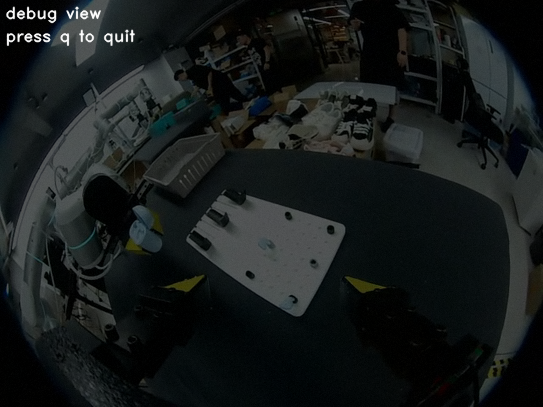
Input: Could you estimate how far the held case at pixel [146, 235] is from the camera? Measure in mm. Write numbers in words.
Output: One hundred sixty-four millimetres.
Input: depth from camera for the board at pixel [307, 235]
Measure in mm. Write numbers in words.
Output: Two hundred eighty-five millimetres.
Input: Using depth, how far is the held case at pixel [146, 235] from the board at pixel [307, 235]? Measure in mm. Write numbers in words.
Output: Two hundred thirty-two millimetres.
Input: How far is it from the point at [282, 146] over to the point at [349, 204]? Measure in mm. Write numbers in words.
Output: Six hundred eighteen millimetres.
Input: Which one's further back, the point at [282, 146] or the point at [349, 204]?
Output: The point at [282, 146].
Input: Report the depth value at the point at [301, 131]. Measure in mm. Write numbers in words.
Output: Seven hundred ninety-five millimetres.
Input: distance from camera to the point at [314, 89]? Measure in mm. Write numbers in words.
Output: One thousand three hundred eighty-two millimetres.
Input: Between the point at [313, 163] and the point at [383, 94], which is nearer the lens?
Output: The point at [313, 163].
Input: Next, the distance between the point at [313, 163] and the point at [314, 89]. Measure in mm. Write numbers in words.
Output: One thousand four hundred seventy millimetres.
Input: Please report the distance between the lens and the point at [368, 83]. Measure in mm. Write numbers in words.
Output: One thousand two hundred eighty millimetres.
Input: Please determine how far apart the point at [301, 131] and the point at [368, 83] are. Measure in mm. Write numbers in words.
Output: One thousand three hundred thirty-nine millimetres.
